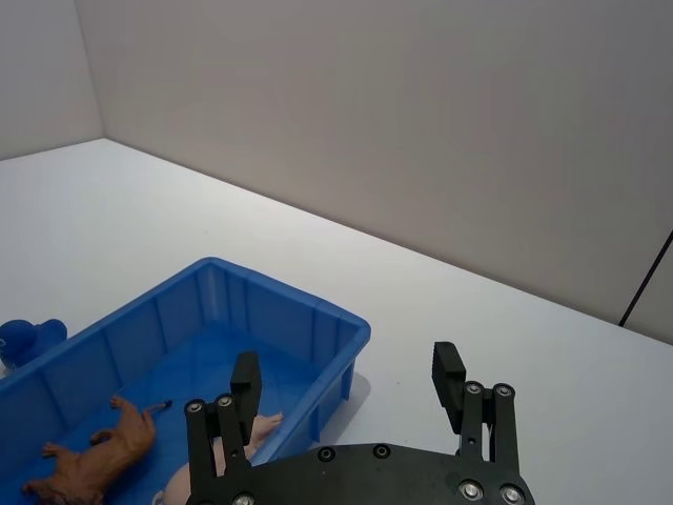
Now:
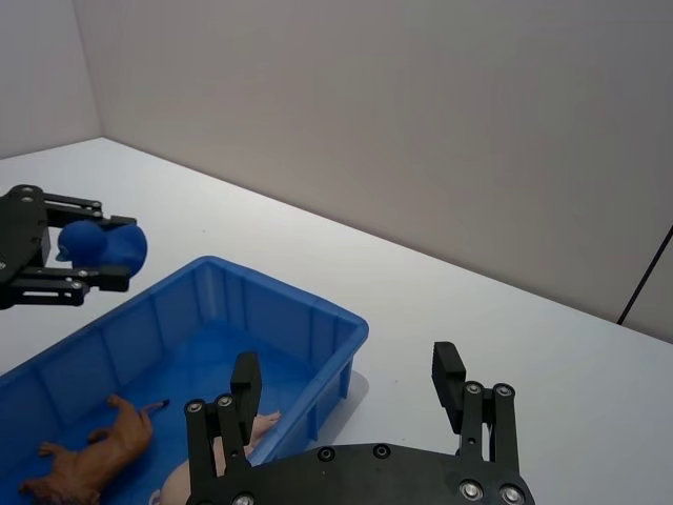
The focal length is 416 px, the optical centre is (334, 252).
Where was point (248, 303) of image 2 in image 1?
[250, 304]
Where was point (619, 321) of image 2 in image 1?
[621, 323]
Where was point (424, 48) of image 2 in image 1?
[426, 50]
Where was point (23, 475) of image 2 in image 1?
[26, 475]
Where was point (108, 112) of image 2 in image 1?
[110, 112]
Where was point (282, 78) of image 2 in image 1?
[284, 79]
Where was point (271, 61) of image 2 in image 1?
[273, 62]
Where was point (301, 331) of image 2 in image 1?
[303, 333]
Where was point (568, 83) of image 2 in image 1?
[570, 85]
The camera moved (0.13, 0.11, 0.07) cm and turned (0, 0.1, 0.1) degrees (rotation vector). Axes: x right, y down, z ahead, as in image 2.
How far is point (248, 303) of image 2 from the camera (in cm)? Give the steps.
Match in image 1: (250, 304)
Lens distortion: small
With the camera's turn undone = (250, 304) rotated by (0, -0.1, -0.1) degrees = (249, 304)
Shift in x = 249 - 248 = 1 px, too small to triangulate
Depth by eye ≈ 38.2 cm
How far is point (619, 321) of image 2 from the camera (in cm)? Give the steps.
Match in image 1: (621, 323)
Lens distortion: small
With the camera's turn undone = (621, 323) rotated by (0, -0.1, -0.1) degrees = (620, 322)
Shift in x = 620 - 619 = 1 px, too small to triangulate
Depth by eye ≈ 47.1 cm
